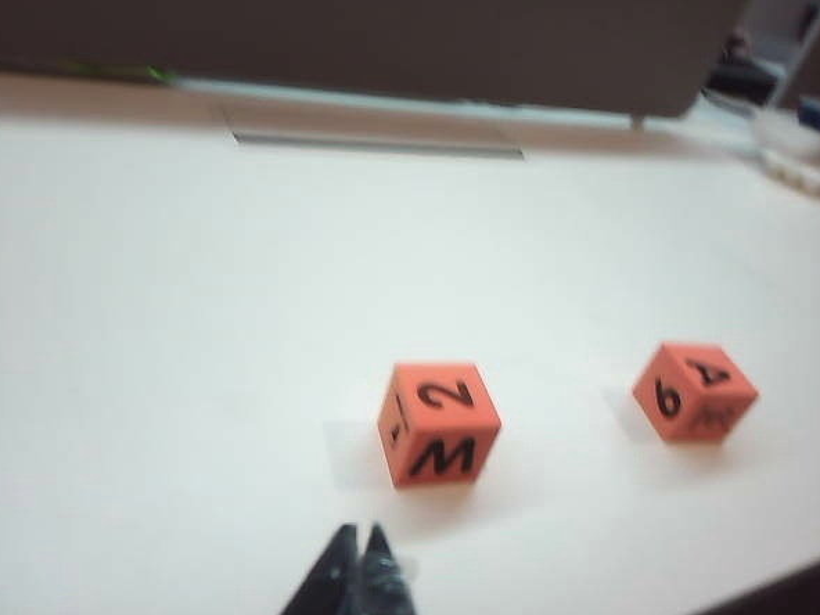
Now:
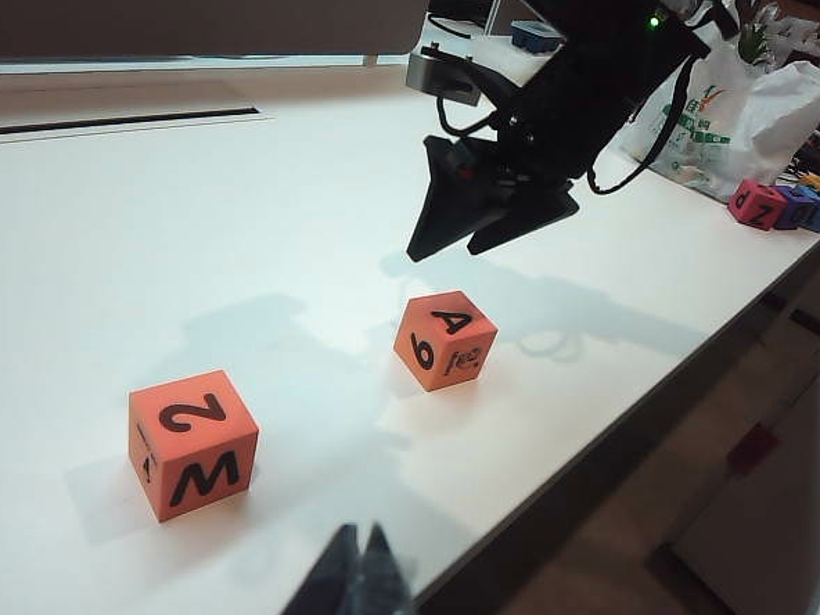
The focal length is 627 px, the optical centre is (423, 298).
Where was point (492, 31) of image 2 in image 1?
[775, 105]
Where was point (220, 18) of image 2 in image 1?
[504, 69]
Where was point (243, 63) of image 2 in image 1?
[514, 112]
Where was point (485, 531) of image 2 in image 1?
[720, 603]
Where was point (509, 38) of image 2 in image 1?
[794, 112]
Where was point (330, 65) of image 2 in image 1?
[594, 121]
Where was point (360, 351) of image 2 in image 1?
[598, 385]
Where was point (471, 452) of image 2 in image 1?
[711, 516]
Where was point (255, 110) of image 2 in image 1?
[520, 153]
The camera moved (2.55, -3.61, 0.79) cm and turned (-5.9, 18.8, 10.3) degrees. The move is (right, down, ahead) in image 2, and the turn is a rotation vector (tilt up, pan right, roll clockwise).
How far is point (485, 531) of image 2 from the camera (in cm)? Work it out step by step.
In image 1: (720, 603)
Lens distortion: small
With the camera's turn undone = (720, 603) rotated by (5.9, -18.8, -10.3) degrees = (526, 469)
Shift in y = 469 - 531 = -62 px
Pixels from centre = 469 - 298 = 171 px
Depth = (focal length × move down - pixels from centre × move ahead) / shift = (627 × (-3.61) - 171 × 0.79) / (-62) = (-2263.47 - 135.09) / (-62) = -2398.56 / (-62) = 38.7 cm
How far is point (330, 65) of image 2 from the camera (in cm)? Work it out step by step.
In image 1: (594, 121)
Lens distortion: small
With the camera's turn undone = (594, 121) rotated by (5.9, -18.8, -10.3) degrees = (347, 45)
Shift in y = 45 - 65 = -20 px
Pixels from centre = 45 - 298 = -253 px
Depth = (focal length × move down - pixels from centre × move ahead) / shift = (627 × (-3.61) - (-253) × 0.79) / (-20) = (-2263.47 - (-199.87)) / (-20) = -2063.6 / (-20) = 103.2 cm
